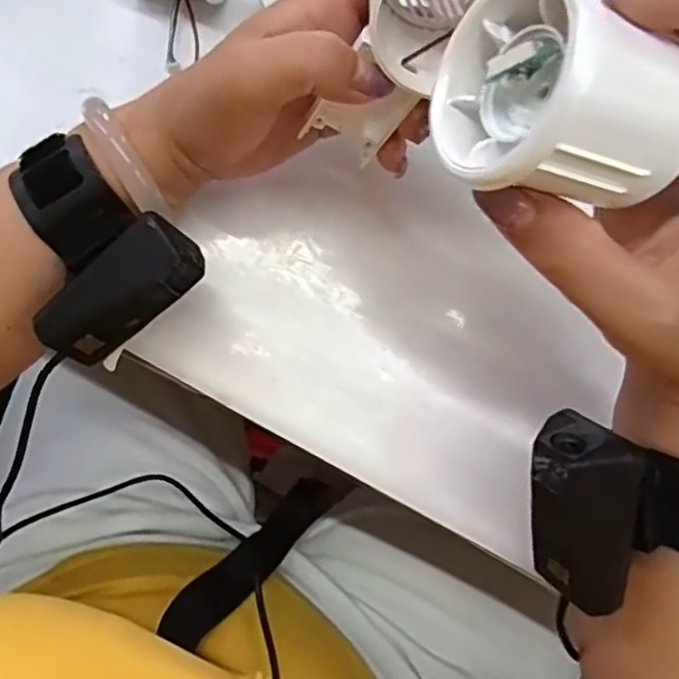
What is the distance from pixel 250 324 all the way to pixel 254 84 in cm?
13.3

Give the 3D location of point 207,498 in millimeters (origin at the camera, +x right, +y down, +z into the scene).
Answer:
(-103, 115, 510)

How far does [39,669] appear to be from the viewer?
234mm

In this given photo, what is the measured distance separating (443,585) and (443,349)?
0.592 ft

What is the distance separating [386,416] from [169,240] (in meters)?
0.136

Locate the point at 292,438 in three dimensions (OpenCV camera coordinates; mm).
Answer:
(-25, 45, 323)

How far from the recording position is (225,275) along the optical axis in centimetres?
32.3

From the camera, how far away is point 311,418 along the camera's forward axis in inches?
12.69

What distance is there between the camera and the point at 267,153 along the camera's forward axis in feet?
0.929

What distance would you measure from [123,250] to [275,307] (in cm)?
8.7

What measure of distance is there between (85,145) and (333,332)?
14.2cm

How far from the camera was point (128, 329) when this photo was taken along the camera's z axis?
0.267 metres

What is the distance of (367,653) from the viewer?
431mm

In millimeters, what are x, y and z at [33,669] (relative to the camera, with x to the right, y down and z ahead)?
(-106, 110, 233)

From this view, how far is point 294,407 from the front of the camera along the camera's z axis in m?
0.323

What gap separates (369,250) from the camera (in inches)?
14.27

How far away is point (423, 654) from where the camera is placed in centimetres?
43.3
